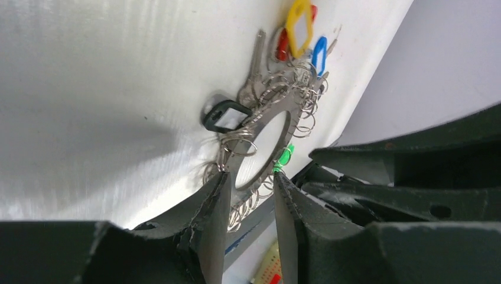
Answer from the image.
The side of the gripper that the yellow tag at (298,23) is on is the right.
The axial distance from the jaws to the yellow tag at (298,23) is 8.7 cm.
